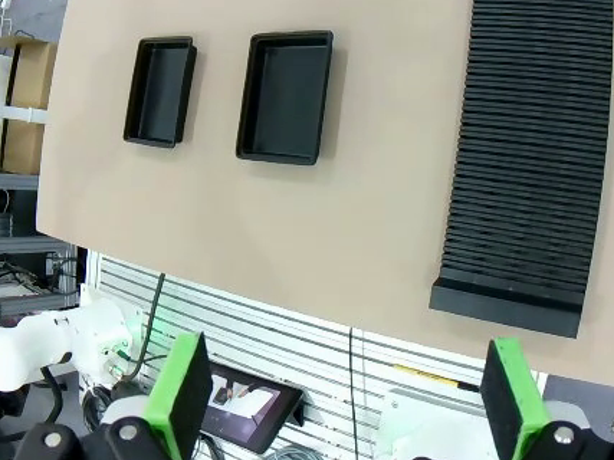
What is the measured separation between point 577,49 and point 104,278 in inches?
42.63

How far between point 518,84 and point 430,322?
31.9 centimetres

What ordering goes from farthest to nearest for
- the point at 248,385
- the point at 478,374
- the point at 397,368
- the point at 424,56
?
the point at 248,385 → the point at 397,368 → the point at 478,374 → the point at 424,56

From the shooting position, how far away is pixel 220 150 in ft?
2.643

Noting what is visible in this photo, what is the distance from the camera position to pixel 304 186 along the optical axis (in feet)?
2.398

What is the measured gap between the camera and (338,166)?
2.303ft

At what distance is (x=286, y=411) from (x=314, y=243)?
0.336m

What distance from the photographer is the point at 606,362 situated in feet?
1.729

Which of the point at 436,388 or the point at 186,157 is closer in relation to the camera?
the point at 436,388

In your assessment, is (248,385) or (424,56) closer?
(424,56)

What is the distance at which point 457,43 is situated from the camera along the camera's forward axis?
60.9cm

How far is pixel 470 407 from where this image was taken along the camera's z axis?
74.4cm

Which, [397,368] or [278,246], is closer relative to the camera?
[278,246]

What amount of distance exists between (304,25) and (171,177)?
343 mm

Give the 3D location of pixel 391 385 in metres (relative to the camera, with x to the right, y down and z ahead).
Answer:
(0.137, 0.259, 0.812)

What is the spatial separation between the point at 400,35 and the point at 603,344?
18.77 inches

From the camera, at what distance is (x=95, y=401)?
3.949 feet

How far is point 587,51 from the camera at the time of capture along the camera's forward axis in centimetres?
50.7

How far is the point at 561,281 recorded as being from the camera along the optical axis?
53.5cm

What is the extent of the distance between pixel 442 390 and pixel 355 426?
17.6cm

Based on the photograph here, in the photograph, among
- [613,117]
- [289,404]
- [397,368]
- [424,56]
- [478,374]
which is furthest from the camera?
[289,404]

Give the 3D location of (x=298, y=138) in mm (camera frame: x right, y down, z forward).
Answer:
(-13, -131, 730)

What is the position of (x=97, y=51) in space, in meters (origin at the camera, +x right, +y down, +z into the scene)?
(-0.447, -0.370, 0.972)
